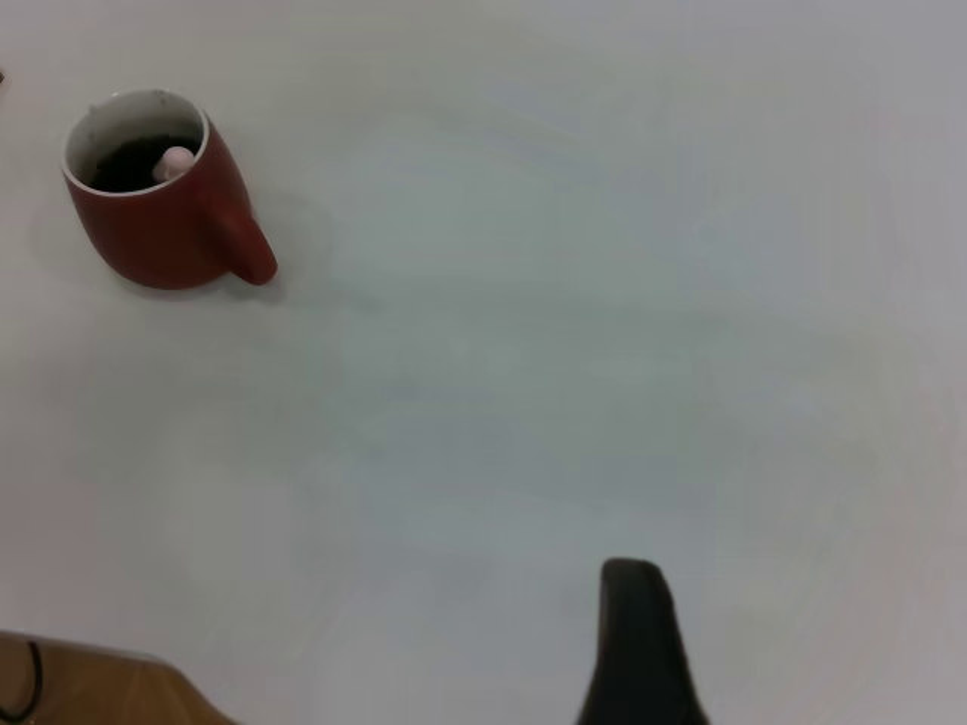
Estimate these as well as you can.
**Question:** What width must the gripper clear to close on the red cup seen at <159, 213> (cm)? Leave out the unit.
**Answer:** 9.7

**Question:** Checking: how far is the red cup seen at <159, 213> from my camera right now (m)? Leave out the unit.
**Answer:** 0.529

